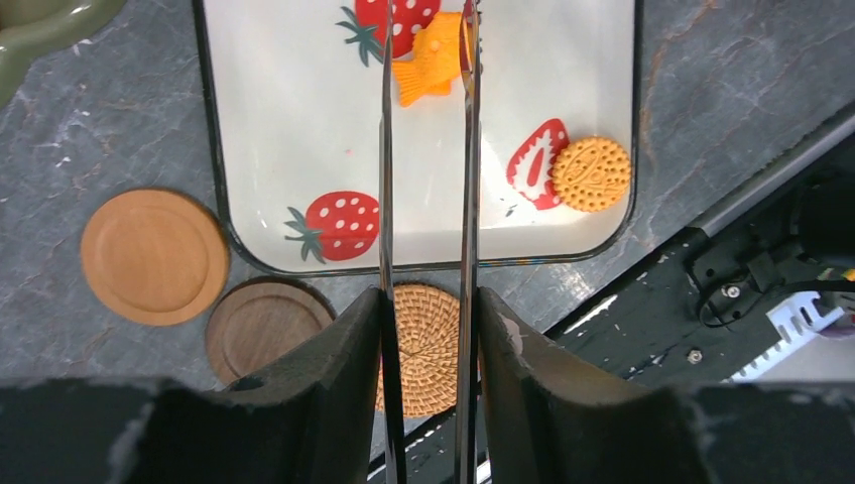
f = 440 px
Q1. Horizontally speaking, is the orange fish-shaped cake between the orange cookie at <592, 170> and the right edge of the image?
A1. No.

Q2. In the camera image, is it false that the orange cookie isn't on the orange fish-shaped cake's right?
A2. Yes.

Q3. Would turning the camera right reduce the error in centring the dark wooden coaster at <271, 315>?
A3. No.

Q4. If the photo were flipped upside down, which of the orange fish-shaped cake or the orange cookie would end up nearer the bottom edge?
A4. The orange fish-shaped cake.

